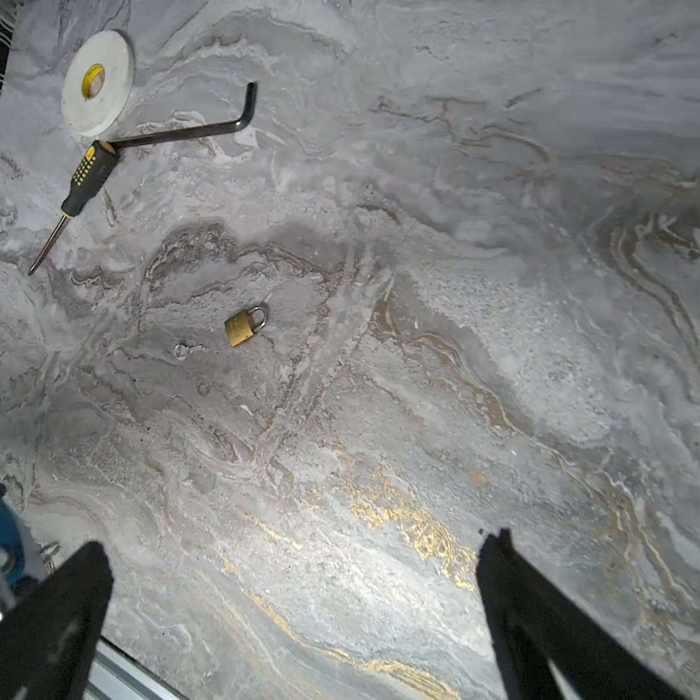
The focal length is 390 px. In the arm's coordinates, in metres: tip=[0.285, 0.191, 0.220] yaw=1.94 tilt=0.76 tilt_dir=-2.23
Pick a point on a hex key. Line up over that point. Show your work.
Hex key: pixel (190, 133)
Where the gripper would land: (417, 459)
Offset right in the image: about -0.212 m
Offset up in the image: about 0.298 m
Image right, in the arm's axes = (cos(yaw), sin(yaw)) = (cos(1.94), sin(1.94)) = (-0.361, 0.933)
Image up, in the arm's axes = (-sin(yaw), cos(yaw)) = (-0.933, -0.361)
Move = offset right * image right + offset up * image up = -0.212 * (-0.361, 0.933) + 0.298 * (-0.933, -0.361) = (-0.202, -0.305) m
New position = tip + move = (0.285, 0.191) + (-0.202, -0.305) = (0.083, -0.114) m
Length of the move = sqrt((-0.202)^2 + (-0.305)^2) = 0.366 m
Lined up already (within 0.02 m)? 0.366 >= 0.02, so no
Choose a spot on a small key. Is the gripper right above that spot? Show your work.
Small key: pixel (186, 350)
Where the gripper would land: (417, 459)
Offset right in the image: about -0.211 m
Offset up in the image: about 0.086 m
Image right, in the arm's axes = (cos(yaw), sin(yaw)) = (cos(1.94), sin(1.94)) = (-0.361, 0.933)
Image up, in the arm's axes = (-sin(yaw), cos(yaw)) = (-0.933, -0.361)
Move = offset right * image right + offset up * image up = -0.211 * (-0.361, 0.933) + 0.086 * (-0.933, -0.361) = (-0.004, -0.228) m
New position = tip + move = (0.285, 0.191) + (-0.004, -0.228) = (0.281, -0.037) m
Length of the move = sqrt((-0.004)^2 + (-0.228)^2) = 0.228 m
Lined up (within 0.02 m)? 0.228 >= 0.02, so no
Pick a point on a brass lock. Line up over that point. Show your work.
Brass lock: pixel (244, 326)
Where the gripper would land: (417, 459)
Offset right in the image: about -0.141 m
Offset up in the image: about 0.101 m
Image right, in the arm's axes = (cos(yaw), sin(yaw)) = (cos(1.94), sin(1.94)) = (-0.361, 0.933)
Image up, in the arm's axes = (-sin(yaw), cos(yaw)) = (-0.933, -0.361)
Move = offset right * image right + offset up * image up = -0.141 * (-0.361, 0.933) + 0.101 * (-0.933, -0.361) = (-0.043, -0.168) m
New position = tip + move = (0.285, 0.191) + (-0.043, -0.168) = (0.242, 0.023) m
Length of the move = sqrt((-0.043)^2 + (-0.168)^2) = 0.173 m
Lined up already (within 0.02 m)? 0.173 >= 0.02, so no
